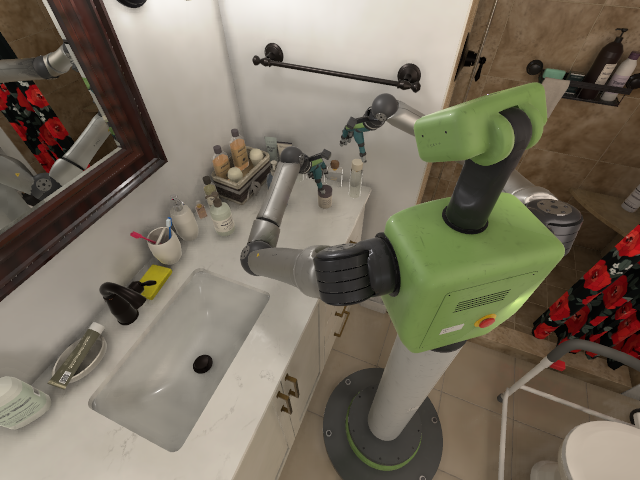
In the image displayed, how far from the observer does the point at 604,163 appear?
185.1cm

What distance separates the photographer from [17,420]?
76.9 centimetres

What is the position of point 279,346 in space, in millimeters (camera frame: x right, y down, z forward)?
(-110, 290, 924)

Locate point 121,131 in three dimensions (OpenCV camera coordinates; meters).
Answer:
(-0.506, -0.277, 0.865)

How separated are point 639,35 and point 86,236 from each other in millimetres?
2233

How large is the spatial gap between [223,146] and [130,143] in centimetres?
45.8

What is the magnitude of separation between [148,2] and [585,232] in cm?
257.2

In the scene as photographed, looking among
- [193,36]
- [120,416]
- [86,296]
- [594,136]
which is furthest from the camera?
[594,136]

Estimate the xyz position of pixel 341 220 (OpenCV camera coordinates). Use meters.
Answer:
(0.079, -0.072, 1.245)

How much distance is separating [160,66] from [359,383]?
153.5 centimetres

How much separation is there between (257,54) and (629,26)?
158.3 cm

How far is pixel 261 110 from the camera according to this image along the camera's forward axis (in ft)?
4.311

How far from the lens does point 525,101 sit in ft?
1.563

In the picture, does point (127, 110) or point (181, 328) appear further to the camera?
point (181, 328)

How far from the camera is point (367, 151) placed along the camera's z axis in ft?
4.129

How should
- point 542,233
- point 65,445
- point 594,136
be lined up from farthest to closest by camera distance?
point 594,136, point 65,445, point 542,233

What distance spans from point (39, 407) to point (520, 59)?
2.263 metres

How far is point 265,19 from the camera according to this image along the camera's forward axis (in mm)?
1064

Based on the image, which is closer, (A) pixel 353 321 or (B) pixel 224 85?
(B) pixel 224 85

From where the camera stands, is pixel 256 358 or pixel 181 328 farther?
pixel 181 328

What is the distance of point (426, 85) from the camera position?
101.7 cm

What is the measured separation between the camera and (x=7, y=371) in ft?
2.611

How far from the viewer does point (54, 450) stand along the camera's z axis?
2.506ft
